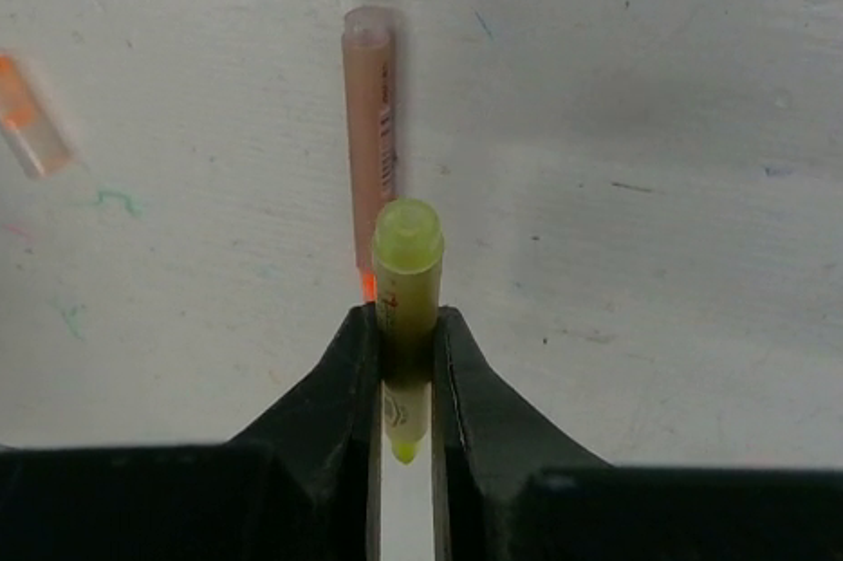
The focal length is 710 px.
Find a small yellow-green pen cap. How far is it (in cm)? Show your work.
Position in the image: (408, 237)
Edges: (407, 199), (407, 273)
Span in the image = 273 - 199 = 74 px
Actual span ≈ 1.2 cm
Depth = focal length * actual span / span in the image = 710 * 1.2 / 74 = 11.5 cm
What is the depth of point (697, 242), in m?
0.180
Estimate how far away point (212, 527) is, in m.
0.032
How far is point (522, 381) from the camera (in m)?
0.234
